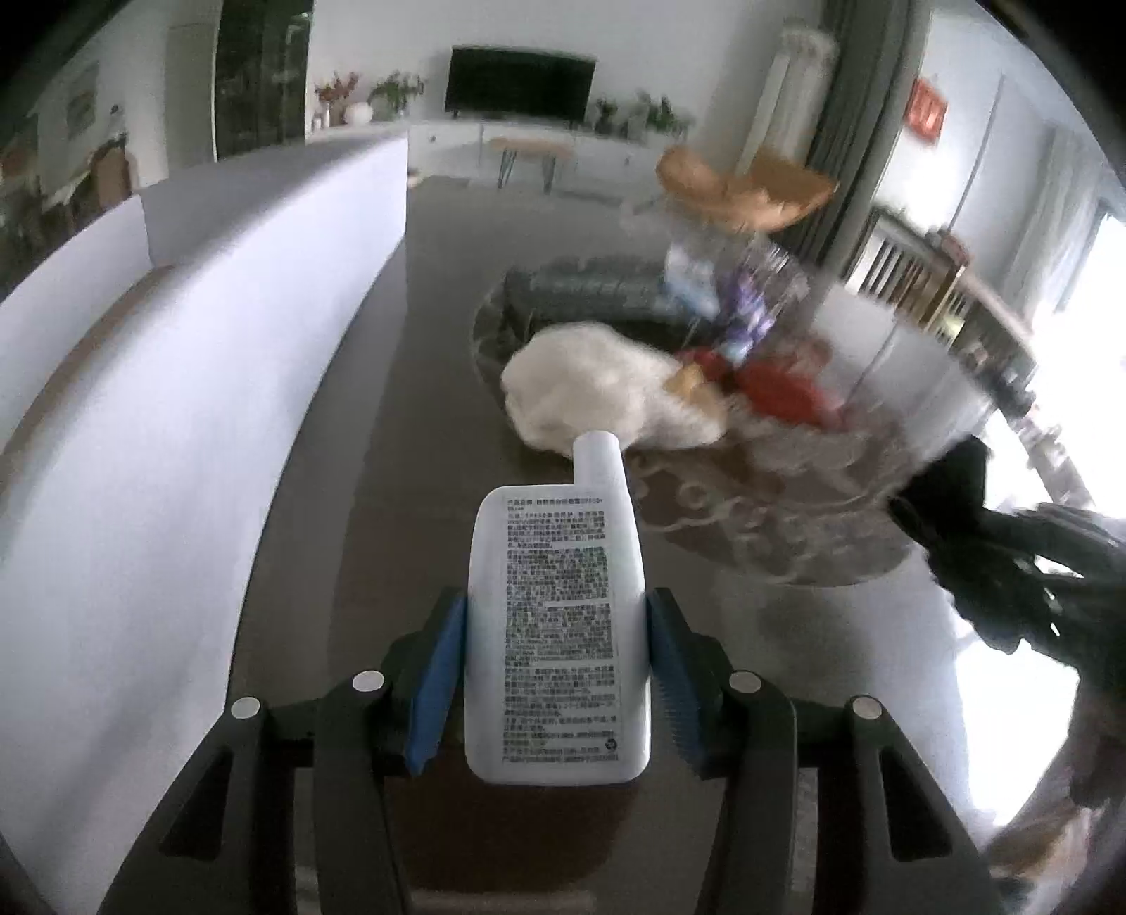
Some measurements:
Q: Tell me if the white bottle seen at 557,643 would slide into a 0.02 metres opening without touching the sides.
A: nope
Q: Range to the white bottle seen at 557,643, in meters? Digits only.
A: 0.107
